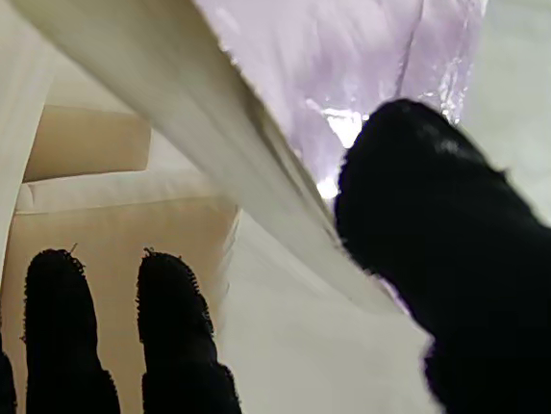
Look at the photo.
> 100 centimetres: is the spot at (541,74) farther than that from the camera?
no
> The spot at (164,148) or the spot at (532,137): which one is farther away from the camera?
the spot at (532,137)
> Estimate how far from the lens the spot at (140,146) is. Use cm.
about 52.1 centimetres
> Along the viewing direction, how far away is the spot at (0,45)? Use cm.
about 52.3 centimetres
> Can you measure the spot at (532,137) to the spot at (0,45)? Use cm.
about 58.7 centimetres
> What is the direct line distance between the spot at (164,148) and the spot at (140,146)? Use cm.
about 2.5 centimetres
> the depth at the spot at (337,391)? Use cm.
about 52.3 centimetres
